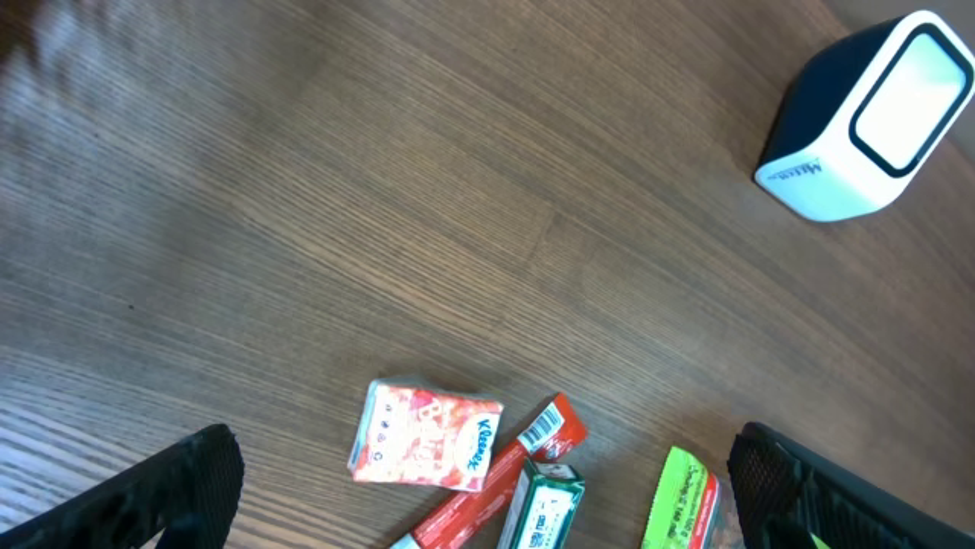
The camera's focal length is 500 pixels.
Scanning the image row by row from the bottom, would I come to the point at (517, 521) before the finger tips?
Yes.
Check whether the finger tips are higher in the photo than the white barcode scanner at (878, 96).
No.
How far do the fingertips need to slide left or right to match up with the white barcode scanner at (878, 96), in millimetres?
256 mm right.
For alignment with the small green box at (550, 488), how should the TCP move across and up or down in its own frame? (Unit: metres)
0.04 m right, 0.16 m down.
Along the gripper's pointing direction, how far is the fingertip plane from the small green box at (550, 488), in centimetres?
13 cm.
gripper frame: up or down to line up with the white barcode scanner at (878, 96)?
Up.
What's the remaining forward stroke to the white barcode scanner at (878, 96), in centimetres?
27 cm.
